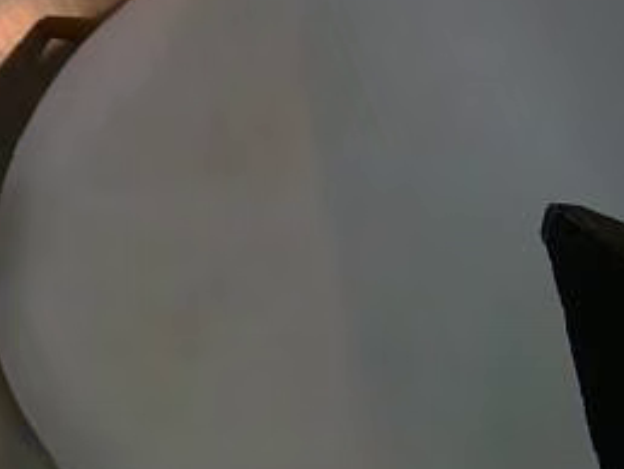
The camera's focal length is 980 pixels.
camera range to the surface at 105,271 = 0.446 m.
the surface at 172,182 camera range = 0.471 m.
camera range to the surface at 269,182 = 0.518 m.
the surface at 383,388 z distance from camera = 0.566 m.
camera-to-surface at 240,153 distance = 0.504 m.
